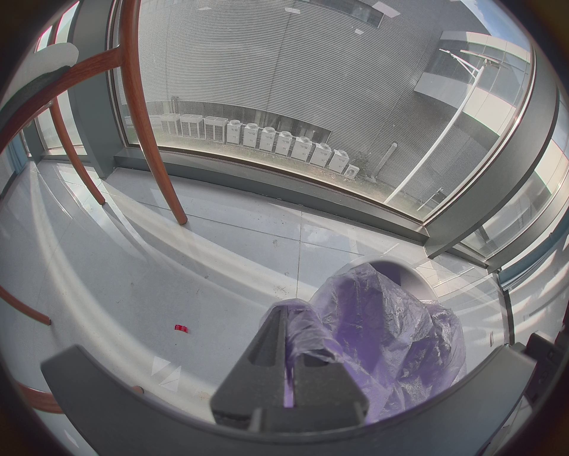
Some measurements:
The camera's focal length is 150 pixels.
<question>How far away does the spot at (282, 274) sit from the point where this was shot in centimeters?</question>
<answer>39.0 centimeters</answer>
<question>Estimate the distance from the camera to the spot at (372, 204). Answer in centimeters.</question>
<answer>59.0 centimeters</answer>
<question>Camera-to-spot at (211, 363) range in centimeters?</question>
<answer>23.0 centimeters</answer>
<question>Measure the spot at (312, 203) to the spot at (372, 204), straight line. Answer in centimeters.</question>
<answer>27.9 centimeters</answer>
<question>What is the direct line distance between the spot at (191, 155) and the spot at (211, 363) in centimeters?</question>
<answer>61.1 centimeters</answer>
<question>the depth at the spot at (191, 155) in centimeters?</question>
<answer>46.1 centimeters</answer>
